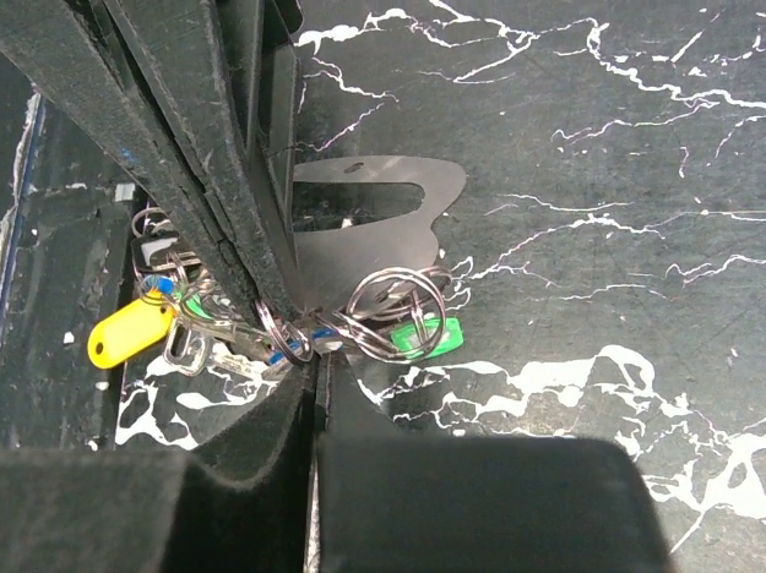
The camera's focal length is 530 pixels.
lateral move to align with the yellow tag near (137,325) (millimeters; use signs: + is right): -83
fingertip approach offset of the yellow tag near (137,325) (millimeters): 59
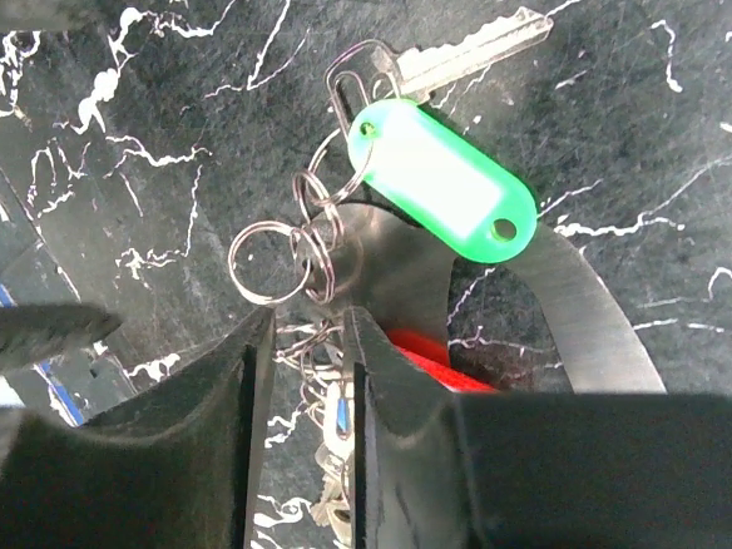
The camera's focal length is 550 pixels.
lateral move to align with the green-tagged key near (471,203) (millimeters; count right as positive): +38
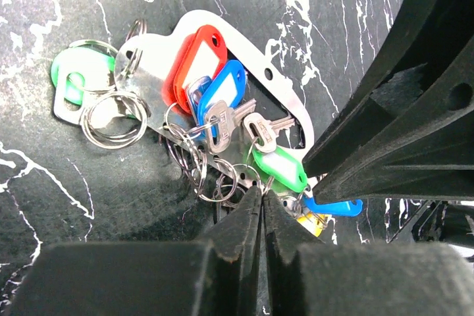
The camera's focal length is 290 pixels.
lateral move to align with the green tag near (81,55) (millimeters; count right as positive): -70
